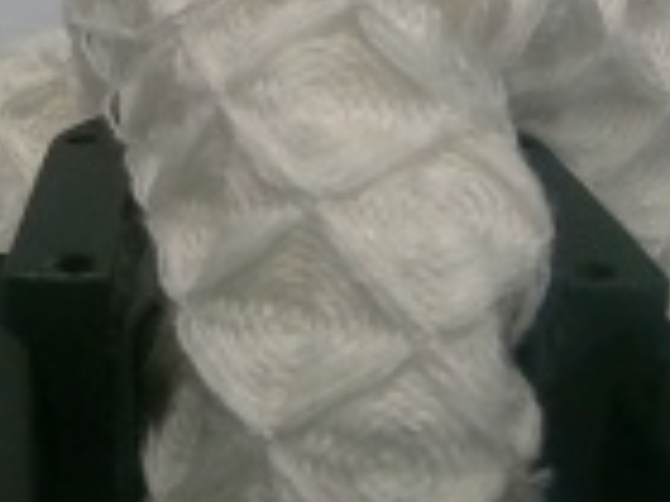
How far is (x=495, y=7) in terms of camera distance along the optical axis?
0.091 metres

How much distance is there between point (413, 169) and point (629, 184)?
0.047 m

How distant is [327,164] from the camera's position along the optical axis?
0.077m

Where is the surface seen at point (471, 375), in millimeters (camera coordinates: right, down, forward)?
(9, 9, 74)

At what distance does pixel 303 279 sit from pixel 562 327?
0.020 meters

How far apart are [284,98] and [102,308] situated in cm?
2.1

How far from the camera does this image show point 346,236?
2.95 inches

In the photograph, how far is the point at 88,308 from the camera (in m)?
0.076

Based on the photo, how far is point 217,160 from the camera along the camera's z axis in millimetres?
79

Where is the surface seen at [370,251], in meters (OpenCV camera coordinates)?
(0.002, 0.000, 0.075)

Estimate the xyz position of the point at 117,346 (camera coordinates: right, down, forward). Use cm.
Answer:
(-1.7, 0.7, 7.9)

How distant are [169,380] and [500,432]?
2.5 centimetres

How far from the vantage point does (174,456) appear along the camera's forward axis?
0.078m

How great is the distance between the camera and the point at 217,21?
0.274 ft

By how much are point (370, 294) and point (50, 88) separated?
0.197 feet

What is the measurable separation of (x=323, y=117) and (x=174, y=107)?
0.013 metres

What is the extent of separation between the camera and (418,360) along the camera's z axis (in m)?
0.074

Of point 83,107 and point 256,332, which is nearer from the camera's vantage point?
point 256,332

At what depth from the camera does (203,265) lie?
78 millimetres
